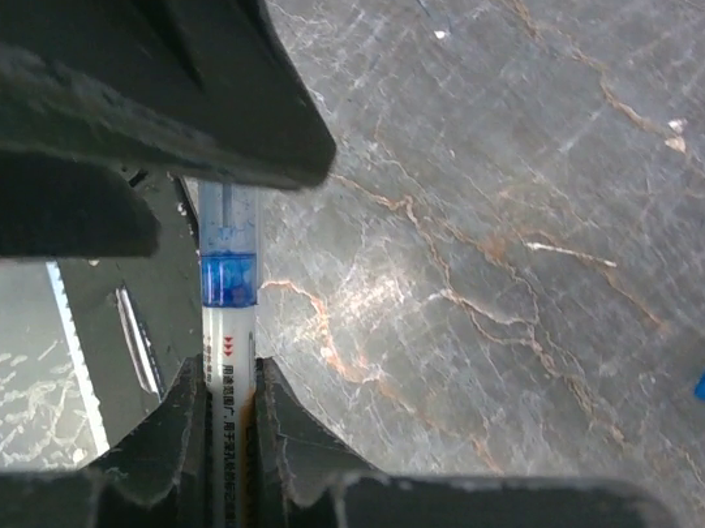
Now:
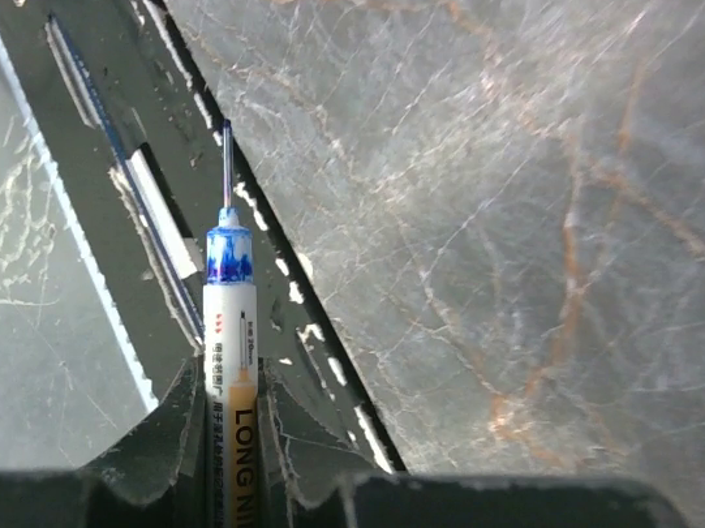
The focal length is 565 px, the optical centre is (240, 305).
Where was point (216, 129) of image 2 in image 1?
hidden
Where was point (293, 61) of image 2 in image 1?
[349, 424]
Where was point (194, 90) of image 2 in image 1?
hidden
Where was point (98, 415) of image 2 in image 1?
out of view
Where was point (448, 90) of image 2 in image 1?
hidden
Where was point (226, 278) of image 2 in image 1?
moved
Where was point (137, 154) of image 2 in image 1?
hidden
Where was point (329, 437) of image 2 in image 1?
on the gripper
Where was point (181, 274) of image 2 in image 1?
out of view
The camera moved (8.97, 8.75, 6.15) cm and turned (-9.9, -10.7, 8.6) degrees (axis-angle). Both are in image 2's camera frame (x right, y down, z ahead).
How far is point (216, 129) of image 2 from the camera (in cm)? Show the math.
In image 1: hidden, so can't triangulate
Estimated depth ≈ 23.7 cm
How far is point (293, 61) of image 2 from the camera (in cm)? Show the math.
In image 1: (349, 424)
Lens distortion: small
Corrected for the turn = (349, 424) rotated by (9.9, 10.7, -8.6) degrees = (471, 302)
Parallax in y = 302 - 61 = 241 px
Pixels from centre = 302 - 305 = -3 px
Depth = (focal length * move down - pixels from centre * move ahead) / parallax = (565 * 8.75 - (-3) * 6.15) / 241 = (4943.75 - (-18.45)) / 241 = 4962.2 / 241 = 20.6 cm
